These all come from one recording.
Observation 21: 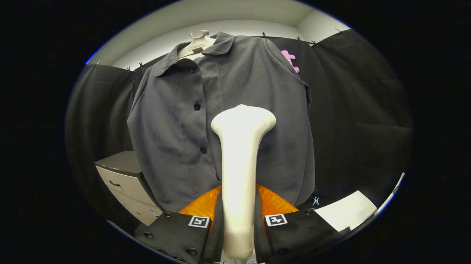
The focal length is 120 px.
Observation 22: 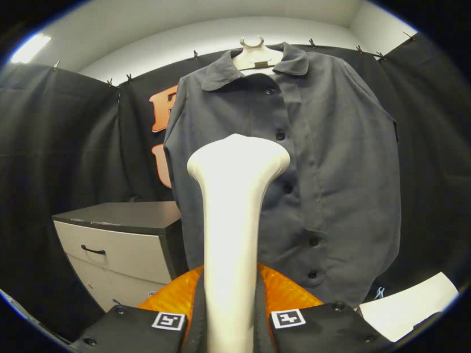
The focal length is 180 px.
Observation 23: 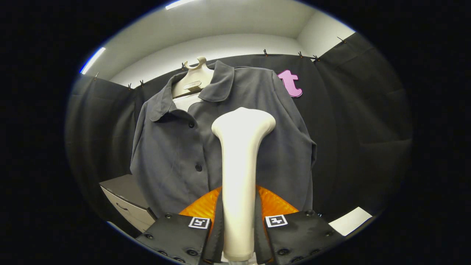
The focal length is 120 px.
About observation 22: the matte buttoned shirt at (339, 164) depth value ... 27 centimeters.
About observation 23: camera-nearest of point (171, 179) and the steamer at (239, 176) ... The steamer at (239, 176).
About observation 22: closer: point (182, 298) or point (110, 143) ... Point (182, 298).
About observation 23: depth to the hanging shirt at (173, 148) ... 22 centimeters.
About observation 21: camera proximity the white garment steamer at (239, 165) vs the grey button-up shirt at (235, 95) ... The white garment steamer.
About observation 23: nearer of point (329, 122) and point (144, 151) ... Point (144, 151).
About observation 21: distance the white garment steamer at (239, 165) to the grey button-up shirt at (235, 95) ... 16 centimeters.
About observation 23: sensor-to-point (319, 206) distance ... 72 centimeters.
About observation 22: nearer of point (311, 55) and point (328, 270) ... Point (328, 270).
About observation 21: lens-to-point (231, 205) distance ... 9 centimeters.
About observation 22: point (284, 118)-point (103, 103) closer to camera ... Point (284, 118).
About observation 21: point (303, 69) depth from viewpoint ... 75 centimeters.
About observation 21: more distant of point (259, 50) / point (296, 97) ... Point (259, 50).
